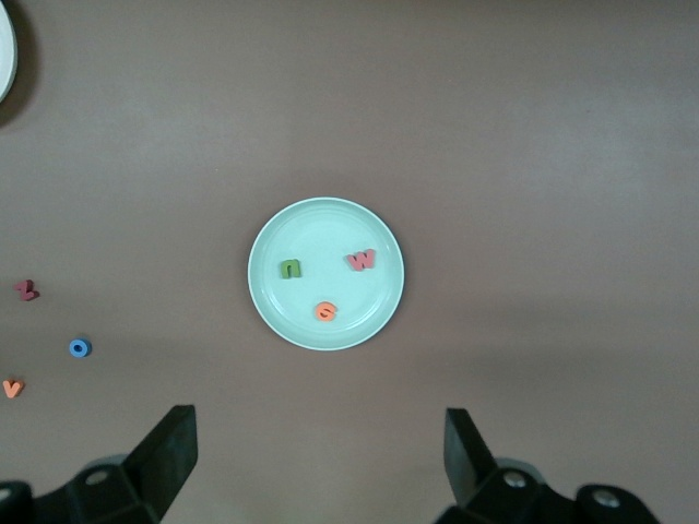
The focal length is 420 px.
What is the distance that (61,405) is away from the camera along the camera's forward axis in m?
0.590

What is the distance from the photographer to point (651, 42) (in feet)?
1.706

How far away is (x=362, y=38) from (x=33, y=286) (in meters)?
0.542

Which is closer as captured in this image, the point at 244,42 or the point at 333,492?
the point at 244,42

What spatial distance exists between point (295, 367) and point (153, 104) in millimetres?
389

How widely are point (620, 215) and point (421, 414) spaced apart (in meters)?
0.378

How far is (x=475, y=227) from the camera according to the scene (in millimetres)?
553

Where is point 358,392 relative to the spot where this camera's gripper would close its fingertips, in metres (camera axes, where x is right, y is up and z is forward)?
(0.020, -0.119, 0.422)

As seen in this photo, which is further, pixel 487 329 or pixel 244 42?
pixel 487 329

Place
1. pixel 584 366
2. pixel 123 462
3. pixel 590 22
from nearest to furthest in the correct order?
pixel 123 462 < pixel 590 22 < pixel 584 366

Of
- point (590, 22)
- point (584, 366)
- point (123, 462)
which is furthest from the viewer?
point (584, 366)

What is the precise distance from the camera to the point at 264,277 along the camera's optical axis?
1.811 feet

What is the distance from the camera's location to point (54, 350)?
578 millimetres

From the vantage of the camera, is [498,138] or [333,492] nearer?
[498,138]

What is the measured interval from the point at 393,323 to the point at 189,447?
441 mm

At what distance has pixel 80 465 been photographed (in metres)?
0.603

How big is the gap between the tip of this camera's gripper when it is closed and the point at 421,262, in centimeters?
41.3

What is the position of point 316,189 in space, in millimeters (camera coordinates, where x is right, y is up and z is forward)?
(-47, 96, 546)

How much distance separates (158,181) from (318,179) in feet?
0.679

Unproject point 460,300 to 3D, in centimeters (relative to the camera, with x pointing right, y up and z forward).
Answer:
(14.5, -5.0, 56.7)

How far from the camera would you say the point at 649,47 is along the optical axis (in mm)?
521

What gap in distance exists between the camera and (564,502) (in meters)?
0.103

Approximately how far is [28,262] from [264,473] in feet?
1.424

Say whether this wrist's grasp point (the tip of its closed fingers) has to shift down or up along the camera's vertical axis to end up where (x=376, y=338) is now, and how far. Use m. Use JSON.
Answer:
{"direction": "down", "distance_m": 0.042}

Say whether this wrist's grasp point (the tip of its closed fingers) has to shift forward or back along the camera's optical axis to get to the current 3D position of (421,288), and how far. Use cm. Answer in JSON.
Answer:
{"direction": "forward", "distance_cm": 40.1}

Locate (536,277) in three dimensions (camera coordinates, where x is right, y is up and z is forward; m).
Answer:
(0.246, -0.019, 0.562)

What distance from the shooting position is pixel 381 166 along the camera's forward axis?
1.778 ft
